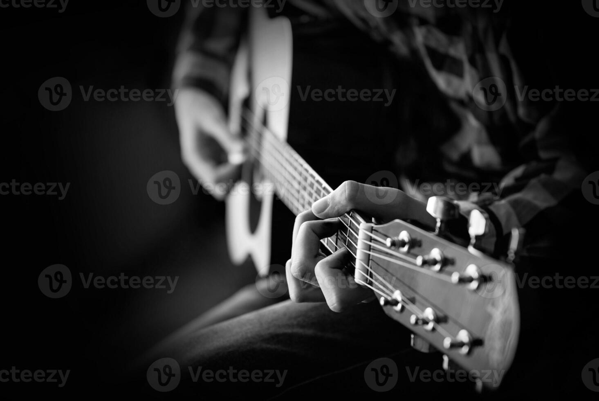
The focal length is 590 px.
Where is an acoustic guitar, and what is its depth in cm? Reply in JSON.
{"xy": [379, 253], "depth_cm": 80.2}
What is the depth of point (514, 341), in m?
0.613
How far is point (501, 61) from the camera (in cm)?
109.3
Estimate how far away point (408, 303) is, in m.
0.744
